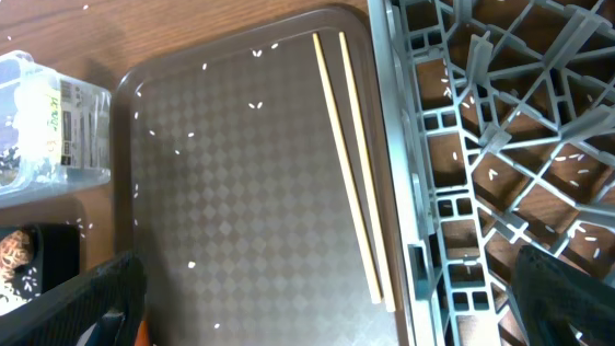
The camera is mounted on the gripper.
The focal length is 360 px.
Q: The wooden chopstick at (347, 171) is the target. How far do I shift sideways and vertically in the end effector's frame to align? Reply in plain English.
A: Go 0.4 inches right and 2.8 inches down.
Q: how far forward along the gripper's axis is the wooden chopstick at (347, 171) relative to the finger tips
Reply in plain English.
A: Roughly 7.7 inches ahead of the tips.
